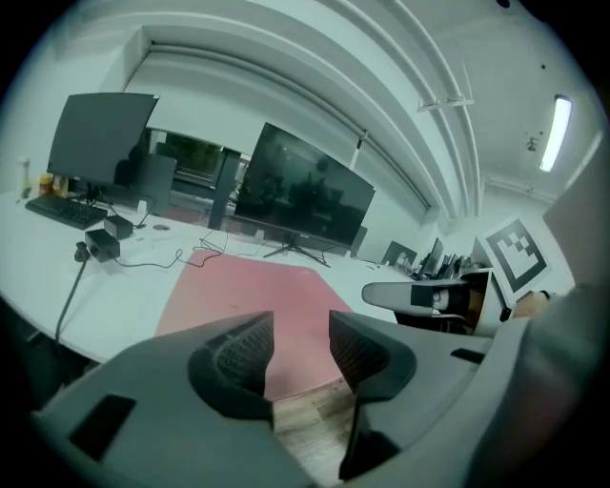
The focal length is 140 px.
Q: Range to the spot at pixel <208, 217> (inches)?
A: Looking through the camera, the spot at pixel <208, 217> is about 33.9 inches away.
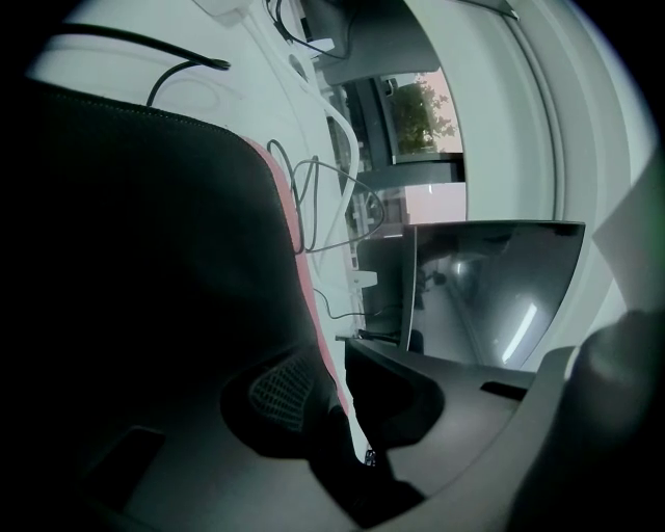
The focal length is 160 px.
Q: Range to the spot at pixel <455, 194> (inches)?
A: Looking through the camera, the spot at pixel <455, 194> is about 19.4 inches away.
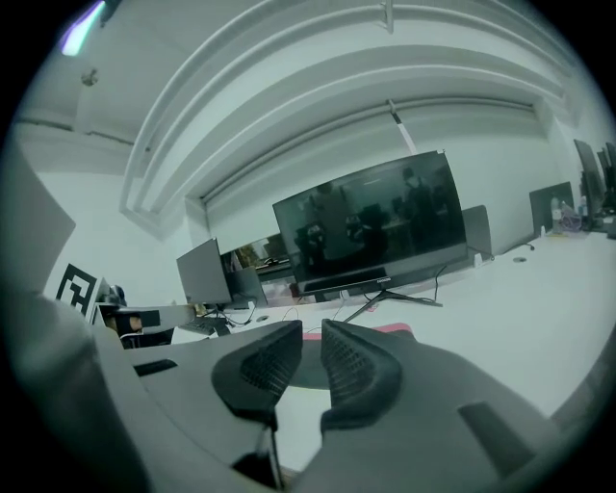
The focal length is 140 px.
Q: Range to the spot at pixel <404, 300> (inches)?
A: Looking through the camera, the spot at pixel <404, 300> is about 18.1 inches away.
